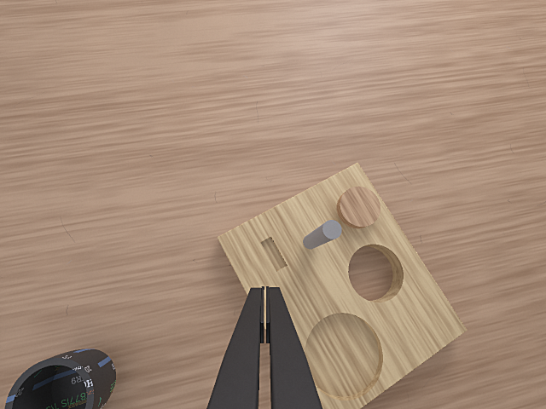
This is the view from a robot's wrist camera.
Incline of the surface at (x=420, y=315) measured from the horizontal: 0°
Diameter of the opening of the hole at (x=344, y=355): 5.0 centimetres
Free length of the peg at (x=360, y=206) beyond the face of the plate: 0.8 centimetres
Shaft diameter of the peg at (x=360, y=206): 2.9 centimetres
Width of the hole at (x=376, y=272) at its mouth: 3.9 centimetres
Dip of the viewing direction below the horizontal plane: 75°
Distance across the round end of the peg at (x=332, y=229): 1.0 centimetres
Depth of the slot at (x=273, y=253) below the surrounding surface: 0.3 centimetres
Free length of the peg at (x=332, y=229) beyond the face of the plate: 5.3 centimetres
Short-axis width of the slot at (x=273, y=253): 0.8 centimetres
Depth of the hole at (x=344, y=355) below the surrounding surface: 0.6 centimetres
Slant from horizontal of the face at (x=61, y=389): 0°
